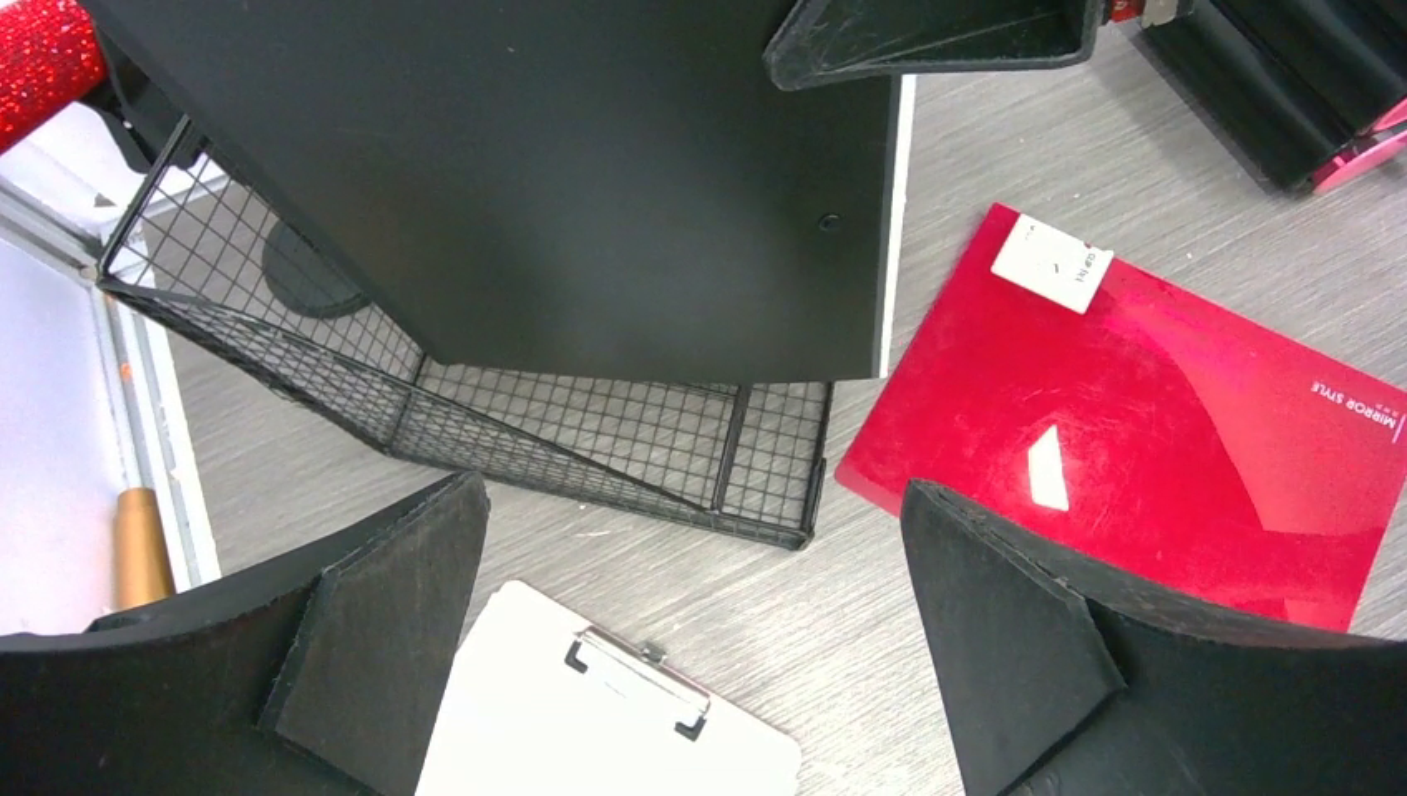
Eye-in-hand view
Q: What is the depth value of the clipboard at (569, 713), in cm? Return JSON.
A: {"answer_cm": 43.9}
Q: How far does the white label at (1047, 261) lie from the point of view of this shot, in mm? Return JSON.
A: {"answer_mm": 523}
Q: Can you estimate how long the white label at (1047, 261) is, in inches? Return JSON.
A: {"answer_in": 2.9}
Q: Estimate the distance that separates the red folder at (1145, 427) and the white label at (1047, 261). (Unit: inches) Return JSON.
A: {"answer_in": 5.3}
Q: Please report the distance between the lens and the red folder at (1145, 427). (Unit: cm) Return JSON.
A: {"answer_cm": 48.4}
